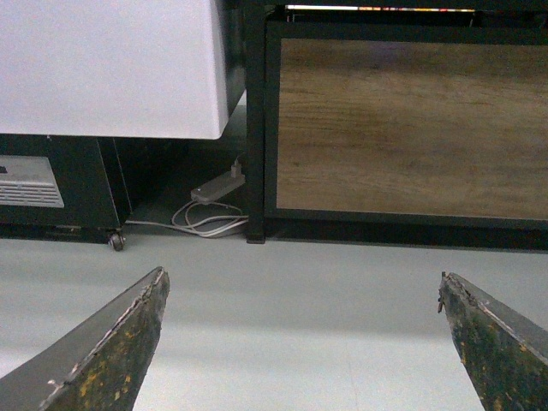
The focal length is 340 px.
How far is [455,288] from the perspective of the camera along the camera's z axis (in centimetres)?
9.3

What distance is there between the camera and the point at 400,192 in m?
0.861

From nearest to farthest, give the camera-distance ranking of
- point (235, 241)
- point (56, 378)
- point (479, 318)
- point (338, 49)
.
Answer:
point (56, 378)
point (479, 318)
point (338, 49)
point (235, 241)

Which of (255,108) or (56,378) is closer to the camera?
(56,378)

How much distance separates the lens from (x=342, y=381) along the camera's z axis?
634 millimetres

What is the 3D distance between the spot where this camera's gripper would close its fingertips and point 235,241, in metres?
0.875

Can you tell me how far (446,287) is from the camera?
9.7 centimetres

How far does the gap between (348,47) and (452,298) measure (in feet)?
2.331

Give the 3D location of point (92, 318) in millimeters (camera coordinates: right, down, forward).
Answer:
(-40, 24, 75)

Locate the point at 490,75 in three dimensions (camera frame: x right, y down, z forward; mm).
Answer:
(455, -279, 709)

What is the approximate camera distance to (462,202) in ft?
2.828

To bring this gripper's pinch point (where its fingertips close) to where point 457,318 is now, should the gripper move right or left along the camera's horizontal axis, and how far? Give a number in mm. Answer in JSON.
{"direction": "right", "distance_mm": 41}

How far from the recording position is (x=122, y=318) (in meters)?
0.075

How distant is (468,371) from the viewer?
0.087m

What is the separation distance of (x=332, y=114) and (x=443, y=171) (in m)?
0.309

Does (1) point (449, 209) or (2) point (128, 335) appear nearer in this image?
(2) point (128, 335)

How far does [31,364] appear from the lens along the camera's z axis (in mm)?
63

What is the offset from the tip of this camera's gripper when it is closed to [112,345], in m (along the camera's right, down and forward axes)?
(-0.043, 0.007, -0.031)

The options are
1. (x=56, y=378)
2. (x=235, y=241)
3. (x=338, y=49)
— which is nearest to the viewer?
(x=56, y=378)

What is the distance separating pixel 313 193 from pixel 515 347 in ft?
2.665

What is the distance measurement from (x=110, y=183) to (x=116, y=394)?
858 mm

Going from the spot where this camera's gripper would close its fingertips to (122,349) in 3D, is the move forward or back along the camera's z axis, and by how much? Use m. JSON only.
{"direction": "back", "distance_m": 0.026}

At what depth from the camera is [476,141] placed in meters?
0.781

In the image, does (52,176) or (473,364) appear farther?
(52,176)

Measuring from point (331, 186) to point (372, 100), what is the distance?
0.227 meters

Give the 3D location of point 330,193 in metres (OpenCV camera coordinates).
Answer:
(0.148, -0.040, 0.876)

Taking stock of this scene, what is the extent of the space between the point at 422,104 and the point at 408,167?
15.2 centimetres
